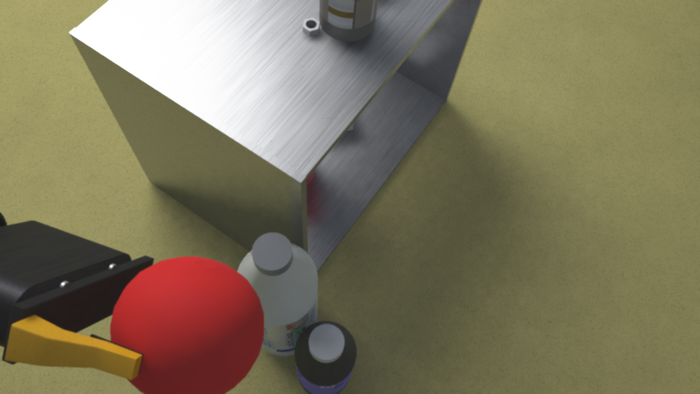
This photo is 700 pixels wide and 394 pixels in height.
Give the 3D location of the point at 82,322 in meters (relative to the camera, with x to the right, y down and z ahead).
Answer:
(-0.119, 0.056, 0.262)

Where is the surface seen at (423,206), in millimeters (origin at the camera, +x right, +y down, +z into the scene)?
(87, 12, 703)

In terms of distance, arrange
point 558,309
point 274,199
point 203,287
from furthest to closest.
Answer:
1. point 558,309
2. point 274,199
3. point 203,287

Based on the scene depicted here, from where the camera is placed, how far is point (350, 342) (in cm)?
52.6

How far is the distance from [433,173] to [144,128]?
34.5cm

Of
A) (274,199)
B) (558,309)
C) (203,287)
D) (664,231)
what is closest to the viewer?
(203,287)

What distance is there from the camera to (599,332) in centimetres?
64.8

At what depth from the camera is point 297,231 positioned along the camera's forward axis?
19.97 inches

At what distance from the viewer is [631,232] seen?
70.3 centimetres

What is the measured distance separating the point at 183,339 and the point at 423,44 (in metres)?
0.559

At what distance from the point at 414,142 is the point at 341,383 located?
1.053 feet

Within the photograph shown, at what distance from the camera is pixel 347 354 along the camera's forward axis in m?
0.515

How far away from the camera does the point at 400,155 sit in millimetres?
725

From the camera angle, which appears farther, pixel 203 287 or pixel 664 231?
pixel 664 231

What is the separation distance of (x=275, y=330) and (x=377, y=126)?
323mm

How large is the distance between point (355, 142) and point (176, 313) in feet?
1.697

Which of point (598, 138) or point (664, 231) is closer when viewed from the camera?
point (664, 231)

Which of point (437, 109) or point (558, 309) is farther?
point (437, 109)

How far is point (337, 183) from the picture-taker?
2.306ft

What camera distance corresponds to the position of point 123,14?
1.565 feet

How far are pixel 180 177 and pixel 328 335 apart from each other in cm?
23.1

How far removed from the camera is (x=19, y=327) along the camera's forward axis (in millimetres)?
217

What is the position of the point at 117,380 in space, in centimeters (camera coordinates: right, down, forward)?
(-23.6, 18.6, 59.8)
